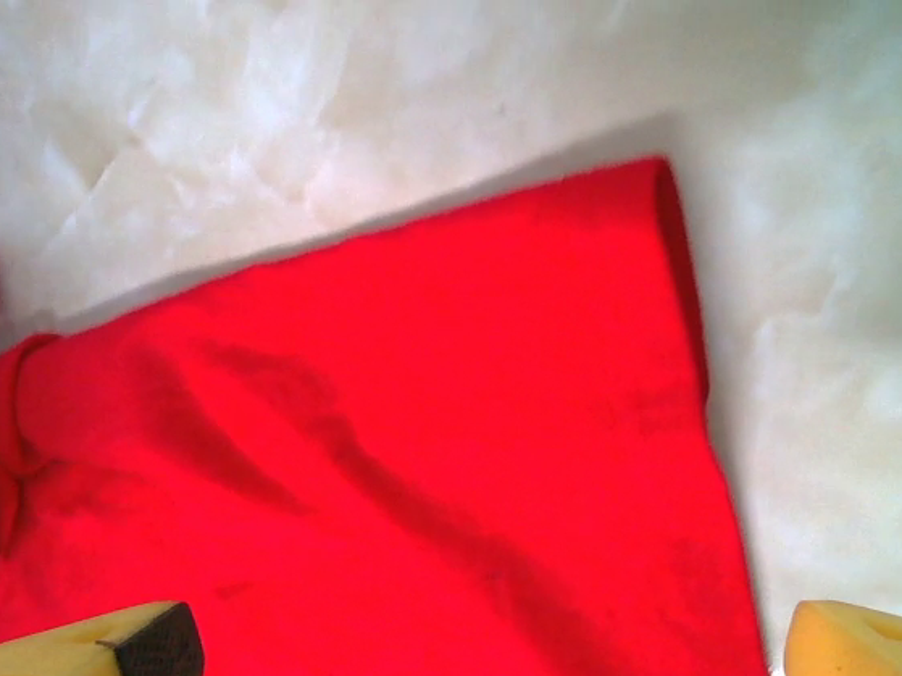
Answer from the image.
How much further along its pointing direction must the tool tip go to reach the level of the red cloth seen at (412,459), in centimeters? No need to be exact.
8

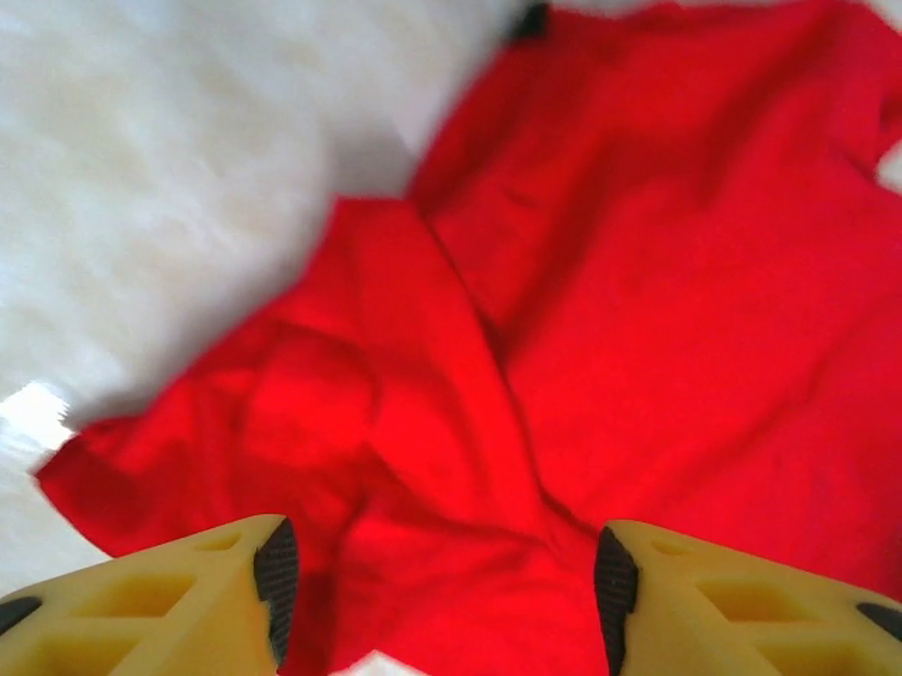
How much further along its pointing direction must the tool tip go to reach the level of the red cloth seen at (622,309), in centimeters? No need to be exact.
15

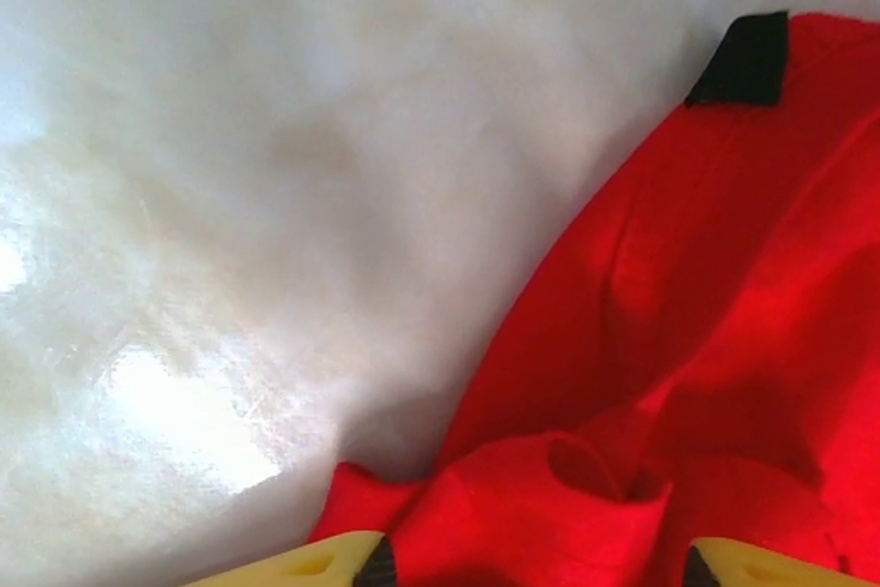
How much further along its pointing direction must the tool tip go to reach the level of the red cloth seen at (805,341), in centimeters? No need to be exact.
6

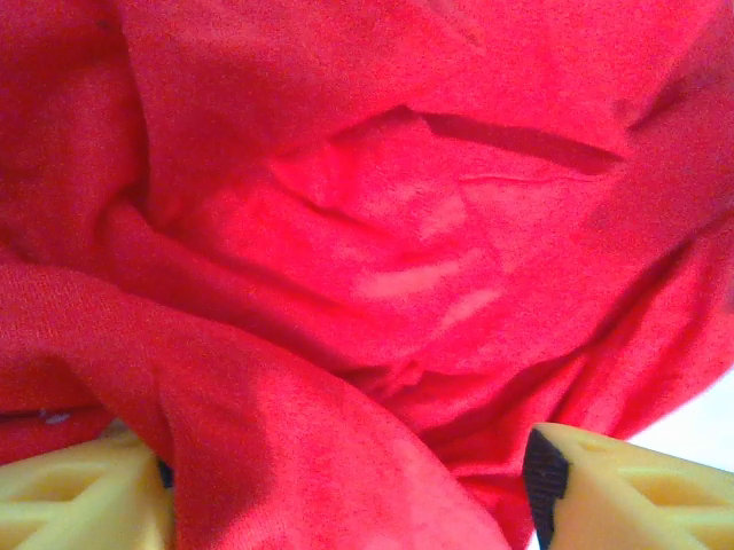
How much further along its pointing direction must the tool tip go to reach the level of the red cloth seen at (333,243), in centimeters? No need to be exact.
6

